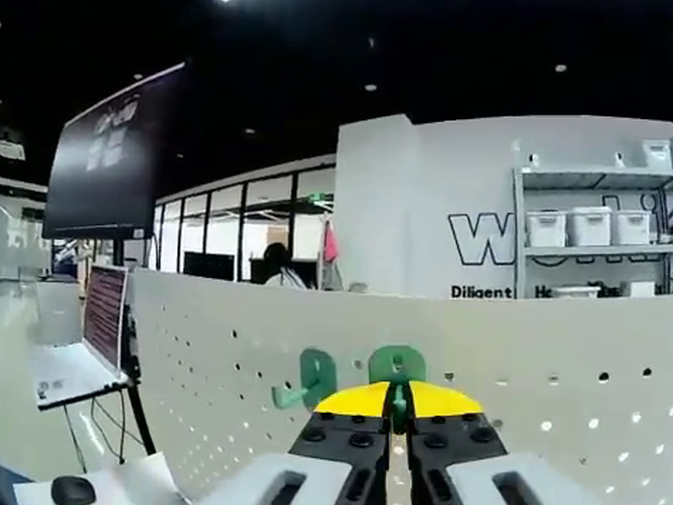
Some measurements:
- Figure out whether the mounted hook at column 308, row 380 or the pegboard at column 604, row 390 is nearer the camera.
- The pegboard.
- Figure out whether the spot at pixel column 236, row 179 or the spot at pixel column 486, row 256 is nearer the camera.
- The spot at pixel column 486, row 256.
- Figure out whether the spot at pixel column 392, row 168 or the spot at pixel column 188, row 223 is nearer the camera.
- The spot at pixel column 392, row 168.
